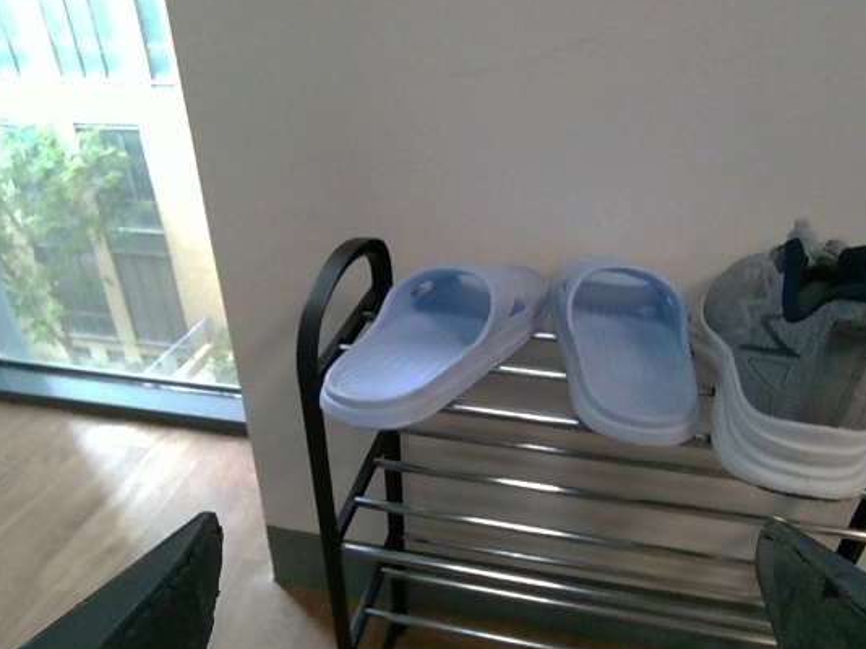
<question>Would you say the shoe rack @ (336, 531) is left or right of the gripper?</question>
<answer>Left</answer>
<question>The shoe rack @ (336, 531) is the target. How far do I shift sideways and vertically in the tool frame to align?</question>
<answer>88 millimetres left and 282 millimetres down</answer>
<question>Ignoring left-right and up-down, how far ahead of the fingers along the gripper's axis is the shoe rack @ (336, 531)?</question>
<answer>310 millimetres</answer>
